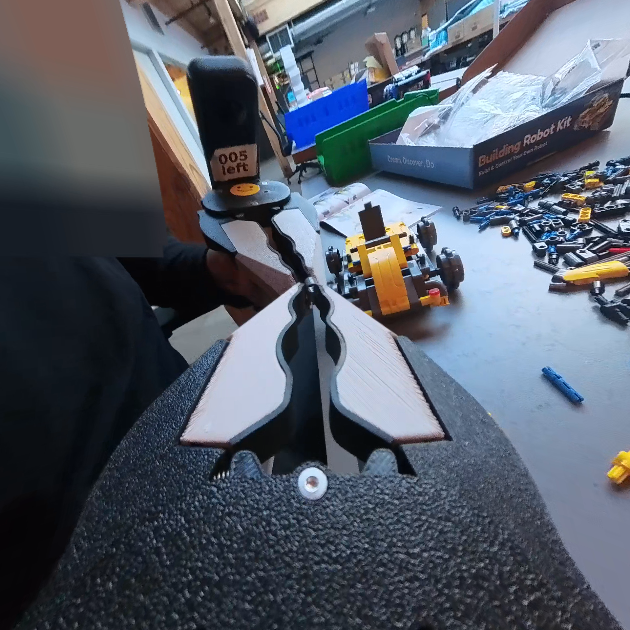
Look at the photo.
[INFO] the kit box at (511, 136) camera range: 35 cm
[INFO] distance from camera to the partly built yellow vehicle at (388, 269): 23 cm
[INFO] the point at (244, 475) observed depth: 6 cm
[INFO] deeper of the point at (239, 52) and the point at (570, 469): the point at (239, 52)
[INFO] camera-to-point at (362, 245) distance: 26 cm
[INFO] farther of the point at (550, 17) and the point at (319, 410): the point at (550, 17)
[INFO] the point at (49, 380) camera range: 19 cm
